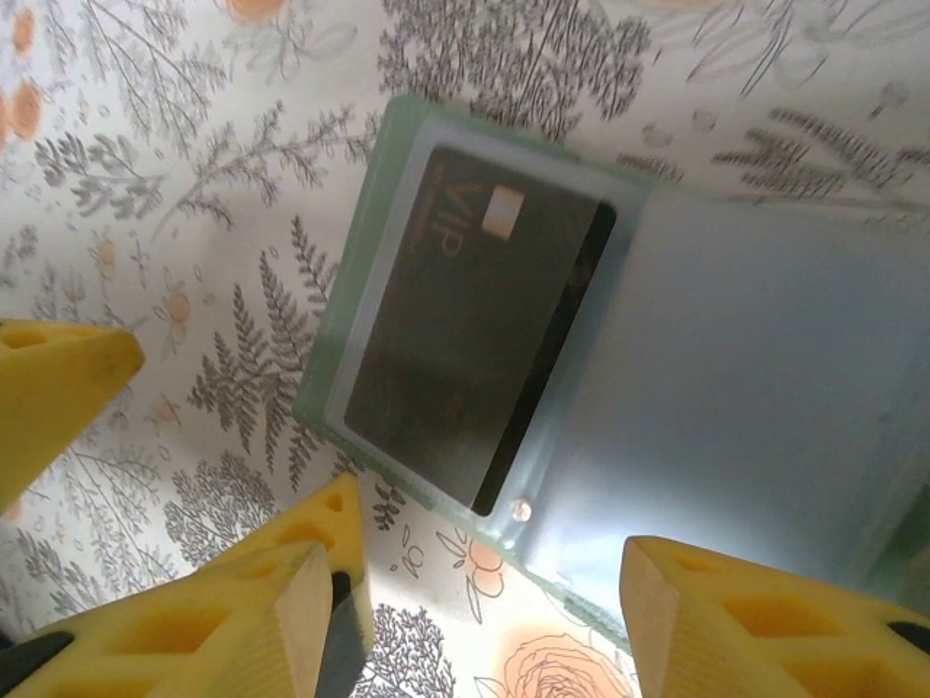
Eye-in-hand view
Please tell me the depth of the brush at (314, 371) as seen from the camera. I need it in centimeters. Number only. not in the image
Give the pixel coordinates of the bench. bench not visible
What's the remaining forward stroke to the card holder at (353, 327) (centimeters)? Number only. 9
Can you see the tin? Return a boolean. false
